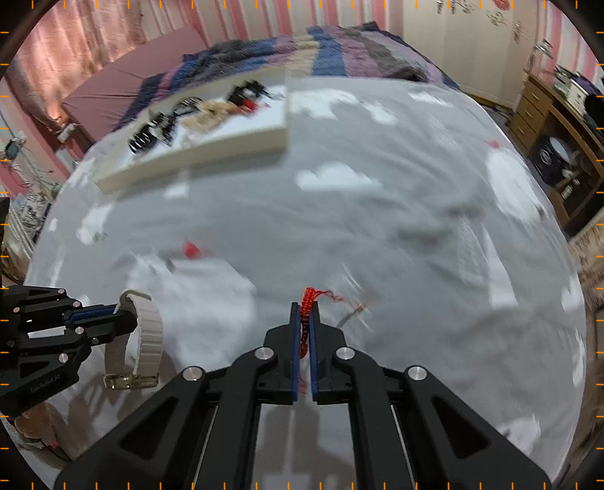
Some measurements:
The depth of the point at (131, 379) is 10.4 cm.
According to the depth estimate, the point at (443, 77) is 76.7 cm from the camera.
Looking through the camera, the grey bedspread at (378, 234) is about 18.9 cm away.
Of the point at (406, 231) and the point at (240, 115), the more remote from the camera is the point at (240, 115).
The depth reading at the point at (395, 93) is 30.4 cm.
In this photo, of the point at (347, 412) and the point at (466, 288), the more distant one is the point at (466, 288).
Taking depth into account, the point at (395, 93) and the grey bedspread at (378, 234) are 28.7 cm apart.
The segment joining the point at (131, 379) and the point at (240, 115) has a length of 36.3 cm.
